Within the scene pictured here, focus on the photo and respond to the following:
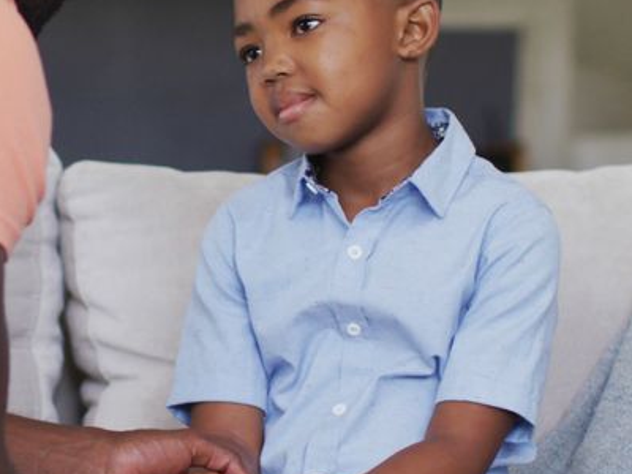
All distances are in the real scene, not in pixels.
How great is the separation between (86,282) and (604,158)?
11.7ft

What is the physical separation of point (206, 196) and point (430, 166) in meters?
0.47

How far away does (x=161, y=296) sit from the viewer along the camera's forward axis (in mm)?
2032

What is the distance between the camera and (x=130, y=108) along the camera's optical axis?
4762mm

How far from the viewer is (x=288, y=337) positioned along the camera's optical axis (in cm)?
169

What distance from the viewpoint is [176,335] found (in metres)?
2.01

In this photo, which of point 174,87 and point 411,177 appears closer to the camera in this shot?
point 411,177

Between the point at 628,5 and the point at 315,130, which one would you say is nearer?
the point at 315,130

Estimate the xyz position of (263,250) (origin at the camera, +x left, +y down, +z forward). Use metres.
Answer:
(0.05, 0.01, 1.74)

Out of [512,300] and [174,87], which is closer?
[512,300]

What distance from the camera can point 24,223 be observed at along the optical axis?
1.05 metres

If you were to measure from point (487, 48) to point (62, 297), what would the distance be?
3312 millimetres

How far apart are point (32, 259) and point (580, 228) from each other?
639 millimetres

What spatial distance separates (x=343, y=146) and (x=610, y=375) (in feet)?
1.39

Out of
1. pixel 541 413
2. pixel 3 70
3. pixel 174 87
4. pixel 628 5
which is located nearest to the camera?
pixel 3 70

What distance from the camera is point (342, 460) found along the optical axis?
1.61 metres

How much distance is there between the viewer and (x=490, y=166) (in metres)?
1.78

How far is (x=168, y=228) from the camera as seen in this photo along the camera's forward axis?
2063mm

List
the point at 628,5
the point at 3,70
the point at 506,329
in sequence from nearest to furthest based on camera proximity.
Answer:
the point at 3,70
the point at 506,329
the point at 628,5

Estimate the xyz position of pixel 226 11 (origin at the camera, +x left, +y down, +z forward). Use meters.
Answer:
(0.24, -0.62, 4.82)

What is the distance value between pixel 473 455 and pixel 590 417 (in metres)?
0.41

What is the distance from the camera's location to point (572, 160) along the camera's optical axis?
5.34m

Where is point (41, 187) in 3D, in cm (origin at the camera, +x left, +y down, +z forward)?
(17, -3, 107)
